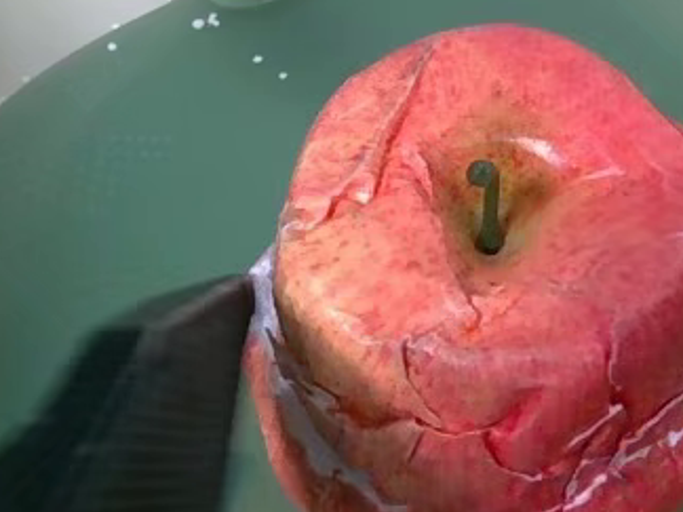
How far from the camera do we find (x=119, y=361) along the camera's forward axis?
7.4 centimetres

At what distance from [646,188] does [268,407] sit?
0.174ft

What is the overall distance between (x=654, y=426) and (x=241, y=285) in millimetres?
51

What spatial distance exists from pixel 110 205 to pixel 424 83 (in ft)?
0.408

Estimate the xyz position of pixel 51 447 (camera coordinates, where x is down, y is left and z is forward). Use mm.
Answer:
(14, 21, 66)

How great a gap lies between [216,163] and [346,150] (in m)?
0.113

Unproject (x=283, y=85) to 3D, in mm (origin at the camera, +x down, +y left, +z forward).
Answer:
(-46, 15, 226)

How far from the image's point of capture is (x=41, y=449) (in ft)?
0.218

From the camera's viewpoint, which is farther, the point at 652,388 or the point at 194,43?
the point at 194,43

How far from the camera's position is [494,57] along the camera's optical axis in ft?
0.372

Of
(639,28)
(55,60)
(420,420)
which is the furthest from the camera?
(55,60)

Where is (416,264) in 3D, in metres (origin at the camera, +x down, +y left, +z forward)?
(0.001, -0.009, 0.095)

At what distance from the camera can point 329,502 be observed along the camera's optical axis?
10.2 cm

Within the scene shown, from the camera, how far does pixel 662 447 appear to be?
0.309 ft

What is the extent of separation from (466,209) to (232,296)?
32 millimetres

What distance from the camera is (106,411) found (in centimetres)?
6.9

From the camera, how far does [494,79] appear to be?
0.365 ft

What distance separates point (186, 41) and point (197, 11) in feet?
0.044

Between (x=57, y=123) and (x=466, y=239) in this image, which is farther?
(x=57, y=123)

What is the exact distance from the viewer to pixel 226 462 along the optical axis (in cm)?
8.7

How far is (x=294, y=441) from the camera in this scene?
0.339 feet

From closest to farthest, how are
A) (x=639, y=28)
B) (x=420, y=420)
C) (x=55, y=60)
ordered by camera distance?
(x=420, y=420)
(x=639, y=28)
(x=55, y=60)
